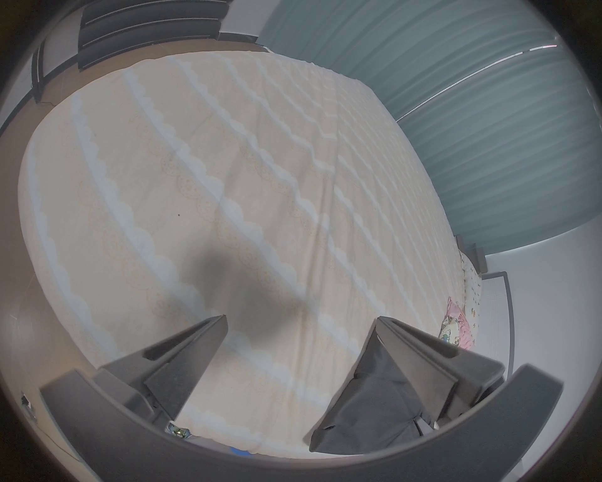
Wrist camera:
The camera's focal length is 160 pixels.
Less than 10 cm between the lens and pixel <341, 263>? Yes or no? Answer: no
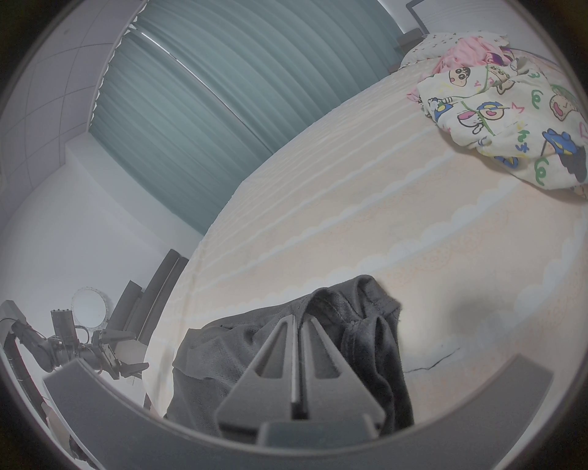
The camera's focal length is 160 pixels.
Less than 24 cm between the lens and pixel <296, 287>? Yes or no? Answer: yes
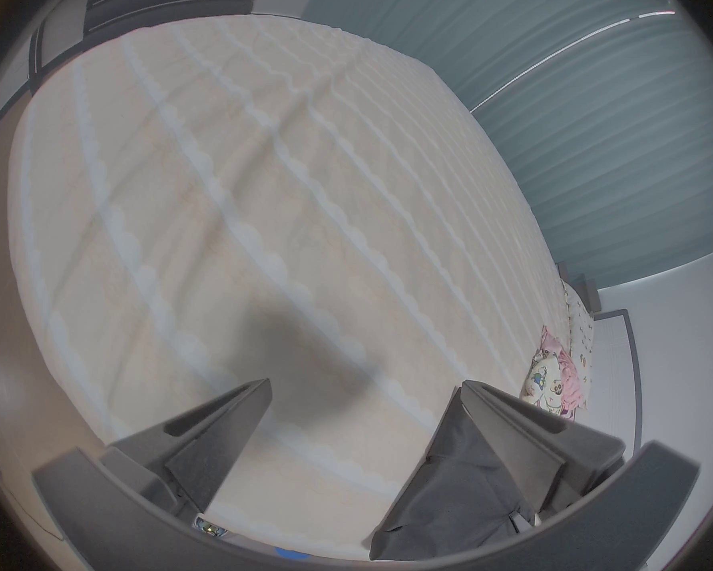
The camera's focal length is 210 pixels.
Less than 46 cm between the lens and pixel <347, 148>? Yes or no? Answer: yes
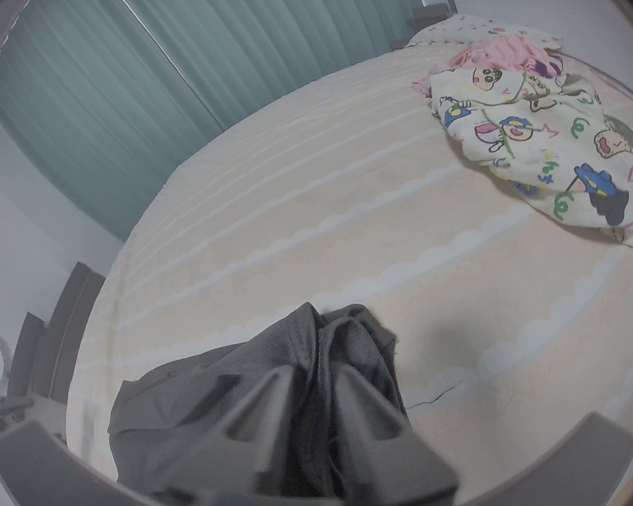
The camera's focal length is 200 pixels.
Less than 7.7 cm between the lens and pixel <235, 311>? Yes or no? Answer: no
